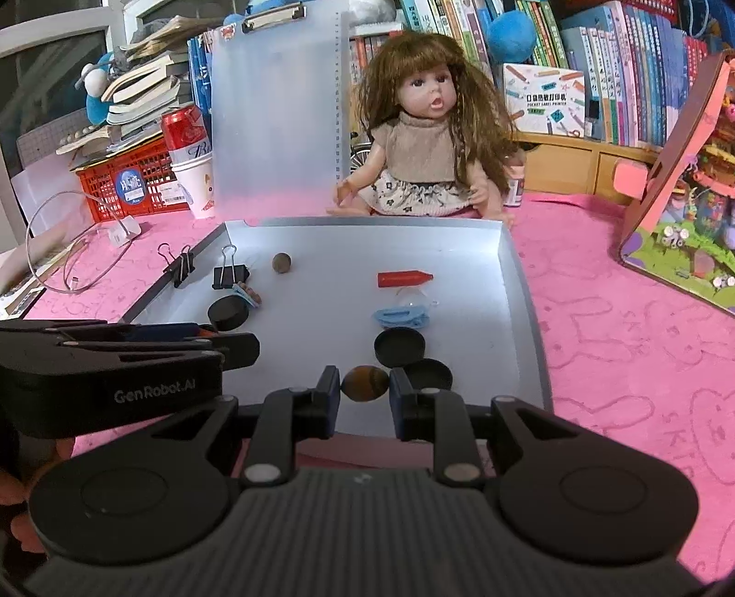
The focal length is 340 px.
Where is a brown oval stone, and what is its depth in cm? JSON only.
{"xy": [365, 384], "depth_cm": 14.7}
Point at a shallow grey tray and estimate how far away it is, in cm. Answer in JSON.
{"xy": [519, 285], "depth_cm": 23.1}
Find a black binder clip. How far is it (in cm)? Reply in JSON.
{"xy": [230, 276], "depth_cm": 30.4}
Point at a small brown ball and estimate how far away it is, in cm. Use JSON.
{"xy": [281, 263], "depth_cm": 31.4}
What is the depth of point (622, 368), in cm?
18.6
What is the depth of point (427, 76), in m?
0.308
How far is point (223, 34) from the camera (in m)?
0.381
